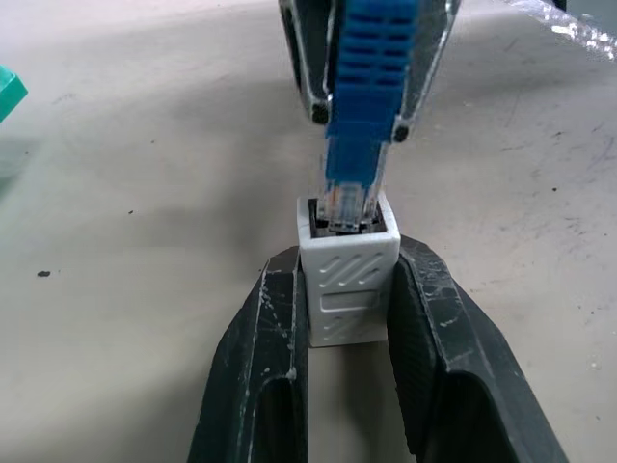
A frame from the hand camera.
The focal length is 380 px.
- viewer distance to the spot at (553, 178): 12 cm
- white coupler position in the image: (348, 288)
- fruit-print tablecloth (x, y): Fruit-print tablecloth not found
